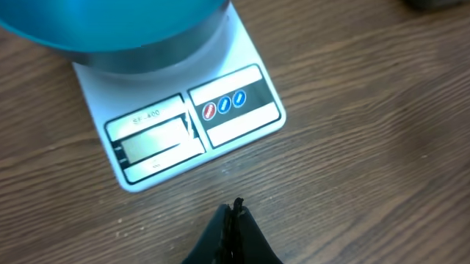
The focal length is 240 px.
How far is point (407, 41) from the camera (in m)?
0.259
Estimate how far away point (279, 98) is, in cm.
23.2
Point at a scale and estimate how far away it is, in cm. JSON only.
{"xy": [178, 114], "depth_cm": 20.1}
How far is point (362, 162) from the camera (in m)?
0.224
